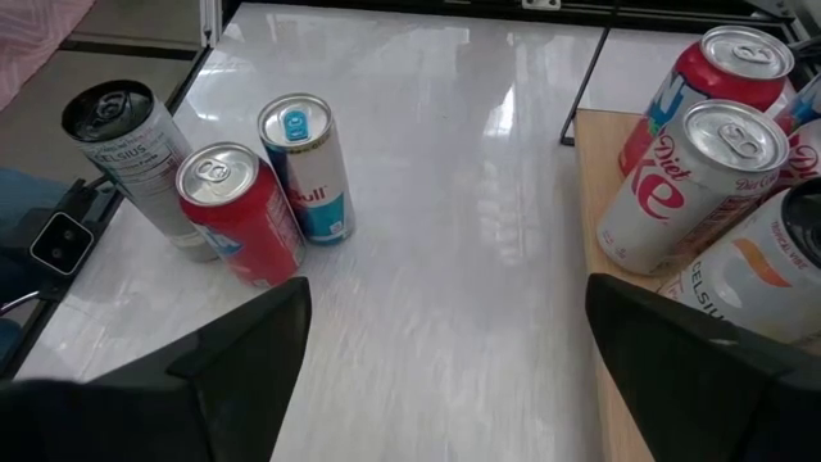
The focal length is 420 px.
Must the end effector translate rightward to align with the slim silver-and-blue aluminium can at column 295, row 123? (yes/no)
No
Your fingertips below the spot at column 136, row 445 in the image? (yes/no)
No
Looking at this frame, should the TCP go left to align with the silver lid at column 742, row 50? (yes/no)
No
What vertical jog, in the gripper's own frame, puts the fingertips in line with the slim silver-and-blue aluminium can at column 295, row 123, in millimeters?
25 millimeters up
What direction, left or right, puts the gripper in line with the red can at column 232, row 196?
Left
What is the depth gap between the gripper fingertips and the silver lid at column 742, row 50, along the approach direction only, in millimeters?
204 millimeters
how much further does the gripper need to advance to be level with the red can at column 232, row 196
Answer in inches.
6.1 inches
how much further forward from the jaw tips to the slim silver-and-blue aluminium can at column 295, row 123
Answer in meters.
0.186 meters
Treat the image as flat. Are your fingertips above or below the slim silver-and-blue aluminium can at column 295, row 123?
Below
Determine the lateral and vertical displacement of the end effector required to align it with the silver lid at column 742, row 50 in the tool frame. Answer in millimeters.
210 millimeters right / 72 millimeters up
